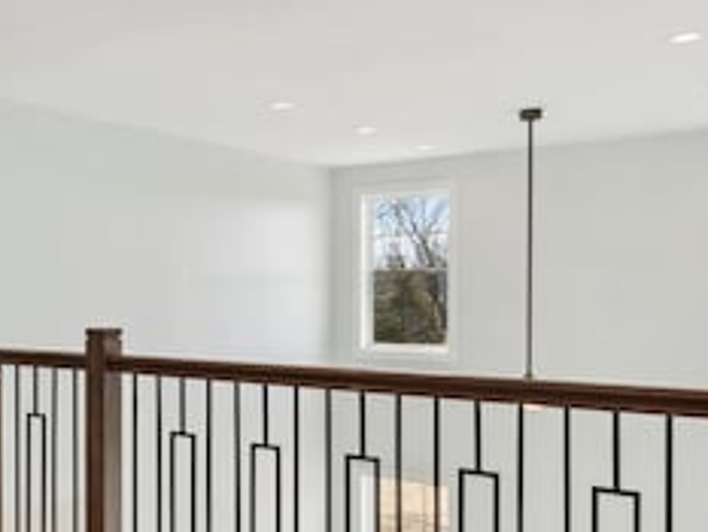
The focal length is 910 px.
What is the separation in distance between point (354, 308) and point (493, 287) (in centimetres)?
140

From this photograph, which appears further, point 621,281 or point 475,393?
point 621,281

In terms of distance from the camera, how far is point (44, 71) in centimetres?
496

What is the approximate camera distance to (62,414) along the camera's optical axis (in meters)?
5.86

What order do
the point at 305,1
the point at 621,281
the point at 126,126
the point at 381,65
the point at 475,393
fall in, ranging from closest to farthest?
the point at 475,393 < the point at 305,1 < the point at 381,65 < the point at 126,126 < the point at 621,281

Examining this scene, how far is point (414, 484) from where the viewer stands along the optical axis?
863 cm

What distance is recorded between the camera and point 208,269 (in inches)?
299

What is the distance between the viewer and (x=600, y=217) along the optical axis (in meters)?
8.10

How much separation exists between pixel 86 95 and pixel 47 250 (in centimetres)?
109

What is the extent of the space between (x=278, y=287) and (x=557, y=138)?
8.56 ft

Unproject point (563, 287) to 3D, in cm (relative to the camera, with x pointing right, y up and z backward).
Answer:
(161, -18, -821)

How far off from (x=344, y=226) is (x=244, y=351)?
1859 mm

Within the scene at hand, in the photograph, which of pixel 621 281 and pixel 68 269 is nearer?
pixel 68 269

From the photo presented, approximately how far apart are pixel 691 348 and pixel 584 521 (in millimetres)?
1628

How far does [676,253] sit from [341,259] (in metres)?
2.90

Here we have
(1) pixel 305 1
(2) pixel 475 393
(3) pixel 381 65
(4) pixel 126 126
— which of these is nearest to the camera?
(2) pixel 475 393

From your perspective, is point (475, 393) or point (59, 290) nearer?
point (475, 393)

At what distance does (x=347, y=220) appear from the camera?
366 inches

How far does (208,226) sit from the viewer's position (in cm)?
759

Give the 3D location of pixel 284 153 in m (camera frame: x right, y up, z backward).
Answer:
(-0.66, 1.00, -8.27)

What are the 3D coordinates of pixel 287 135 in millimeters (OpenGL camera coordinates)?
(-569, 1040, -7397)

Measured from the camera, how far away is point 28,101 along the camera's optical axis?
569cm

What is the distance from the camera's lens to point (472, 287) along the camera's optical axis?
339 inches
